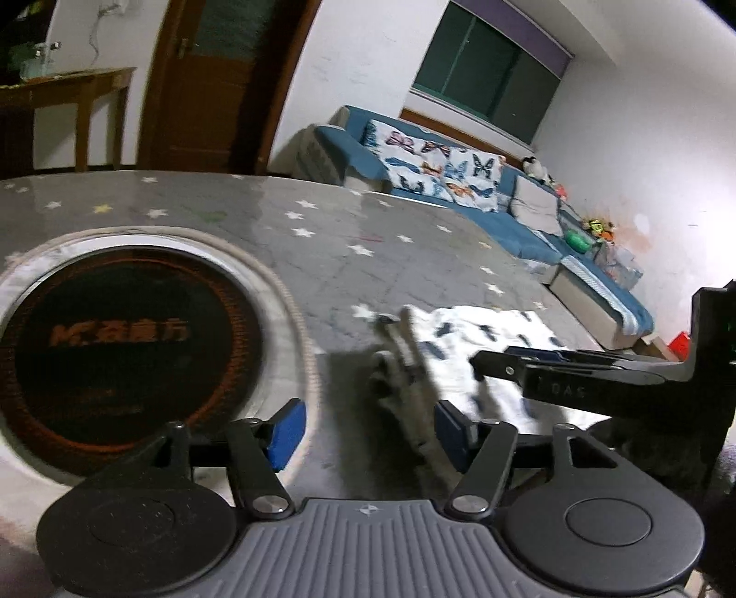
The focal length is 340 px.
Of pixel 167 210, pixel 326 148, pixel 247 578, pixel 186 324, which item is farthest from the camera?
pixel 326 148

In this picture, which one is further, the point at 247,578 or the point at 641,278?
the point at 641,278

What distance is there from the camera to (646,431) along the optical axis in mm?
137

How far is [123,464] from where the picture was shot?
6.2 cm

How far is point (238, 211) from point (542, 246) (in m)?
2.347

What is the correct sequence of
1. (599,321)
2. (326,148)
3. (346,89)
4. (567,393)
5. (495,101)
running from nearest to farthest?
(567,393), (326,148), (346,89), (599,321), (495,101)

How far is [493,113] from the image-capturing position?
2873 millimetres

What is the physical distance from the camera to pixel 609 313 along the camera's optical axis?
6.573ft

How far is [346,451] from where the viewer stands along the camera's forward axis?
19.9 centimetres

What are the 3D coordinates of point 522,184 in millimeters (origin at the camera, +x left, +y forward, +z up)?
(-1289, 2543, 1175)

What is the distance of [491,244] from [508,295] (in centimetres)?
19.3

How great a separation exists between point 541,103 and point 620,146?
3.533 ft

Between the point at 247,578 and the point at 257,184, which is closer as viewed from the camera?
the point at 247,578

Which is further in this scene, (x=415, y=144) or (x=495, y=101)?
(x=495, y=101)

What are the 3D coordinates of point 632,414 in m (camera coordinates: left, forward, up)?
(-0.138, 0.137, -0.048)

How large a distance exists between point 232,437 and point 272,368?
0.150 m

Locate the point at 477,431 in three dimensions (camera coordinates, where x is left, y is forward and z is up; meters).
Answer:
(-0.033, 0.099, -0.034)

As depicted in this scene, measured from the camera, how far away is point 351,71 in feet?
5.580

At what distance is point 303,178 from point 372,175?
61.7 cm

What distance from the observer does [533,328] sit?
35.0cm

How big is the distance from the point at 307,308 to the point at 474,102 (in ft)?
11.229

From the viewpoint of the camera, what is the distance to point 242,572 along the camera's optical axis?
0.041 meters

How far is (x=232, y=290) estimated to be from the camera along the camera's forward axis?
0.280 meters
